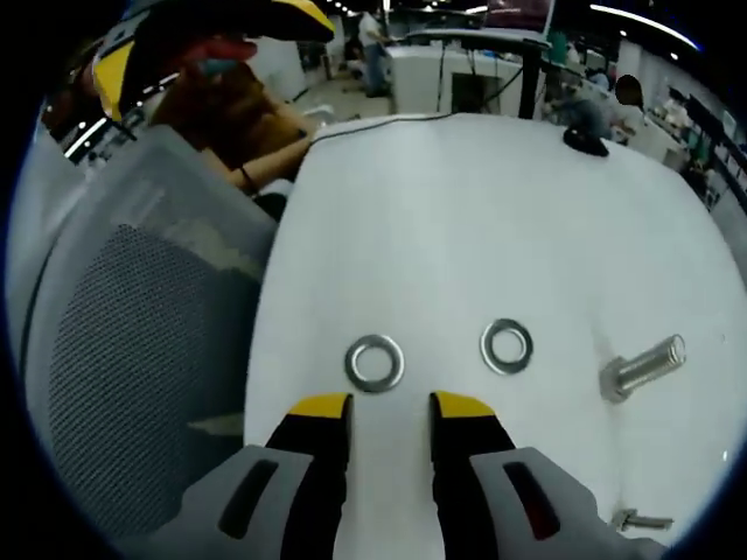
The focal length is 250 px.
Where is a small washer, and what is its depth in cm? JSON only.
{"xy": [371, 341], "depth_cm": 14.5}
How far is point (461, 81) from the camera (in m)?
1.369
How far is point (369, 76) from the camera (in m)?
2.631
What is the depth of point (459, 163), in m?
0.239
